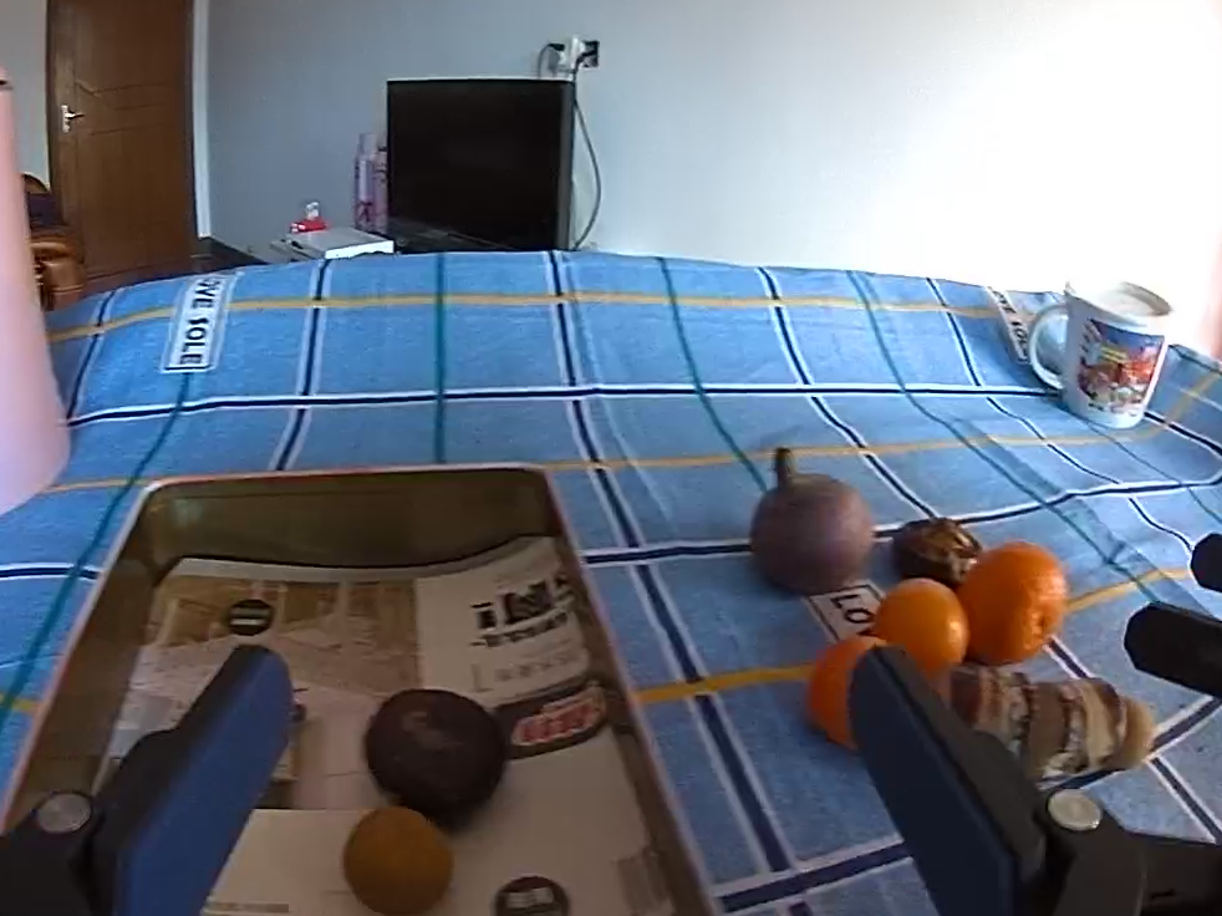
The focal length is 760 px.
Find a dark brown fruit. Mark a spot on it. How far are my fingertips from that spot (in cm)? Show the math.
Where the fingertips would meet: at (564, 644), depth ≈ 13.1 cm
Dark brown fruit: at (811, 535), depth ≈ 27.1 cm
Ahead = object depth - fingertip depth = 27.1 - 13.1 = 14.0 cm
Right of the fingertips ≈ 9.2 cm
Down from the fingertips ≈ -0.2 cm
Distance = √(ahead² + right² + down²) = √(14.0² + 9.2² + (-0.2)²) = 16.8 cm
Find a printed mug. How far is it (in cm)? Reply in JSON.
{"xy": [1116, 332], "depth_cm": 43.9}
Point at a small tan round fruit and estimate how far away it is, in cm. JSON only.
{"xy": [397, 855], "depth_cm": 15.4}
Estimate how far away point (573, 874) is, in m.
0.17
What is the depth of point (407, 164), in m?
2.08
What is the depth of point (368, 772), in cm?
19.8
